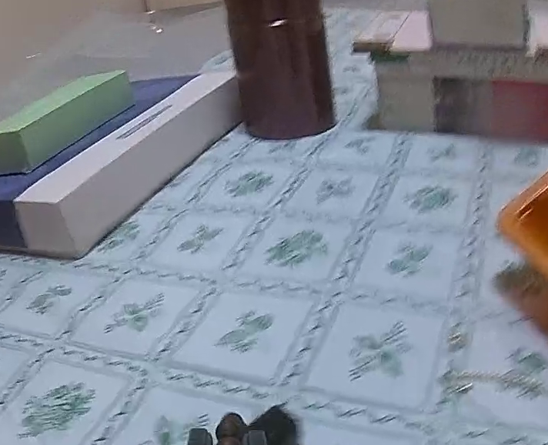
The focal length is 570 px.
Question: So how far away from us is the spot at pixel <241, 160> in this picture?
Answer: 60.5 cm, roughly.

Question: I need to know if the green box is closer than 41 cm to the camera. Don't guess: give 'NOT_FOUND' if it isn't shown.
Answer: No

